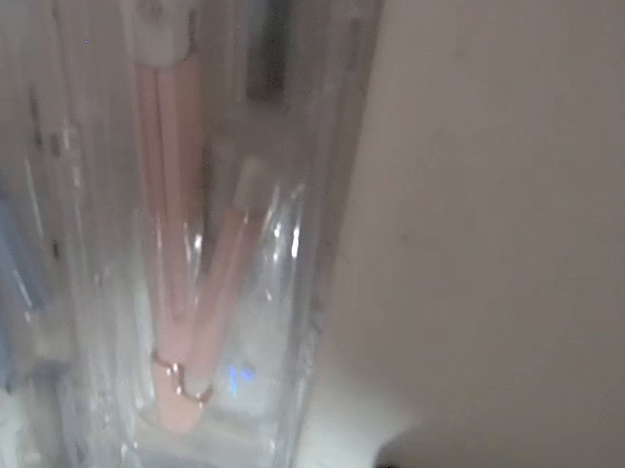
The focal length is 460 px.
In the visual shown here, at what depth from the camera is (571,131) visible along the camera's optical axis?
74mm

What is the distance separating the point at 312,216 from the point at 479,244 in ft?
0.09

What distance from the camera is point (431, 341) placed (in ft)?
0.30

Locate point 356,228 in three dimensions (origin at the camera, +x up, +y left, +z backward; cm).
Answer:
(0.1, -0.7, -8.6)

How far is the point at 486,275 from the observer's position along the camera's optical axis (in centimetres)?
8.4

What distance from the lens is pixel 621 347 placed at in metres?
0.08

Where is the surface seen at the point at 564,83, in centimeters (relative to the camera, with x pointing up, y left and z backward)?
(1.8, -3.2, -7.2)

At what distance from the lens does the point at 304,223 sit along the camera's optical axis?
0.282 ft

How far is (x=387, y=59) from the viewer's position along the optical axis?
0.245ft

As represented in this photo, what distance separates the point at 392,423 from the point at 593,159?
2.21 inches

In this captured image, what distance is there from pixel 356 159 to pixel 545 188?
0.03 meters

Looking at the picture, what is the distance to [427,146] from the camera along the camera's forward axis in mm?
79

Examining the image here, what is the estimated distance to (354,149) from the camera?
80 mm

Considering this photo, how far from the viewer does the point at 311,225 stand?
8.6cm

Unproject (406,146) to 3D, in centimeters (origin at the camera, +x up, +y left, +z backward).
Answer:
(1.3, -1.4, -7.9)
